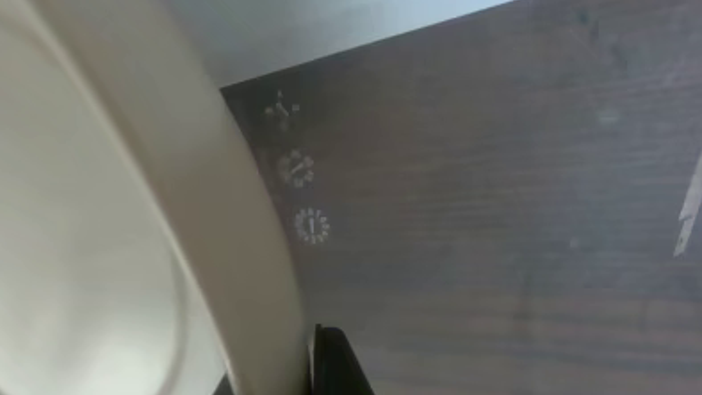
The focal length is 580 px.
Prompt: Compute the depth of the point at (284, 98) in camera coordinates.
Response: 5.7 in.

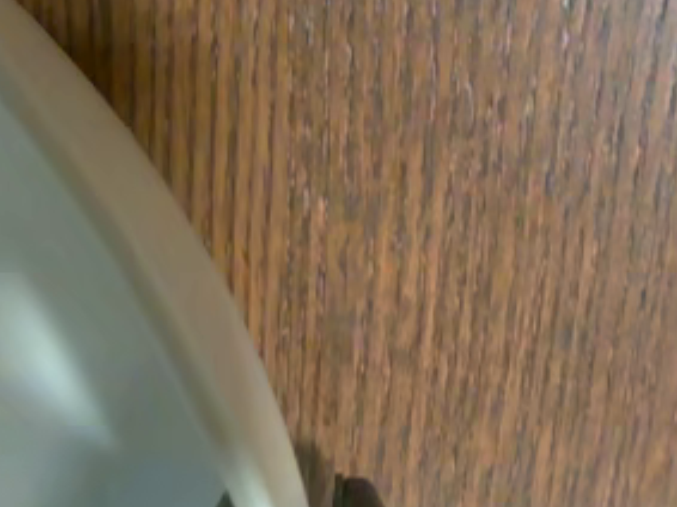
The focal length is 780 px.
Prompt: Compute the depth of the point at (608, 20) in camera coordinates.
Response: 3.2 in.

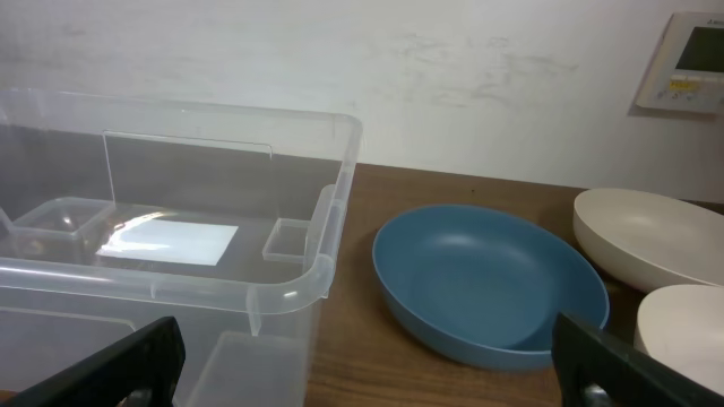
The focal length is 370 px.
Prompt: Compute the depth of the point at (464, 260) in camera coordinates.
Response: 15.6 in.

